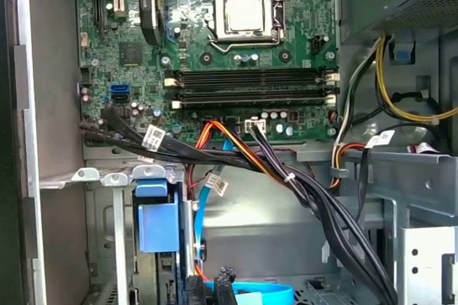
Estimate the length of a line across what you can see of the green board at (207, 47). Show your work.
True size ≈ 24.3 cm
Endpoints: (80, 49), (334, 46)
Apparent size = √((334 − 80)² + (49 − 46)²) = 254 px
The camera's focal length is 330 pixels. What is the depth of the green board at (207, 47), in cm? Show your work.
Distance = focal length × true size ÷ apparent size = 330 × 24.3 ÷ 254 = 31.6 cm
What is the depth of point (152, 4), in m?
0.24
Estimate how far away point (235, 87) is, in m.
0.31
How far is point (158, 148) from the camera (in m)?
0.25
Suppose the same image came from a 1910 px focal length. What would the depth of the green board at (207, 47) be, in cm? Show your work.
Distance = focal length × true size ÷ apparent size = 1910 × 24.3 ÷ 254 = 182.7 cm
